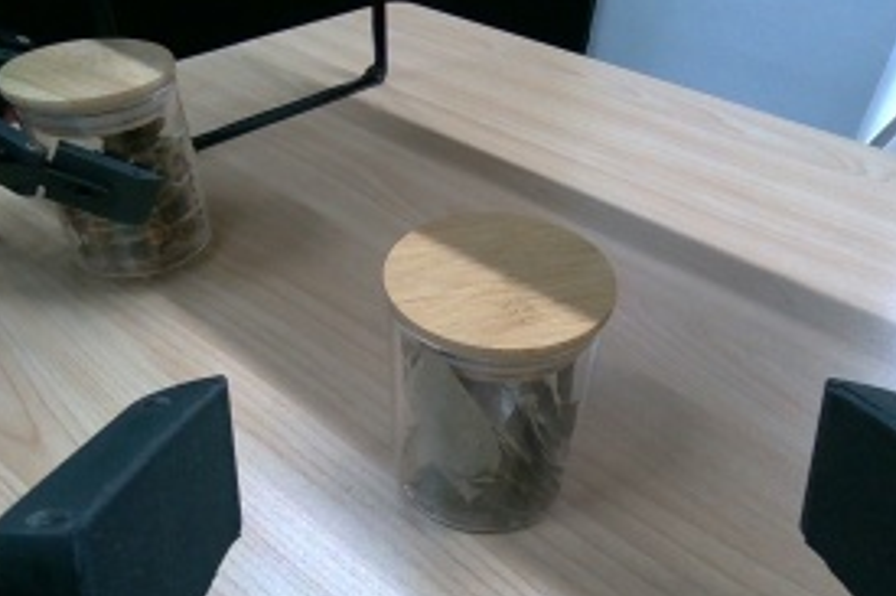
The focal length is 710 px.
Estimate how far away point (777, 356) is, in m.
0.31
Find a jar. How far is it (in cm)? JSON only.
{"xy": [500, 284], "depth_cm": 20.1}
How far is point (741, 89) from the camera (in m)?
1.70
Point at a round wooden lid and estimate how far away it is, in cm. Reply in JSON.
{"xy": [92, 73], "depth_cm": 27.6}
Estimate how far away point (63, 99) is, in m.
0.26
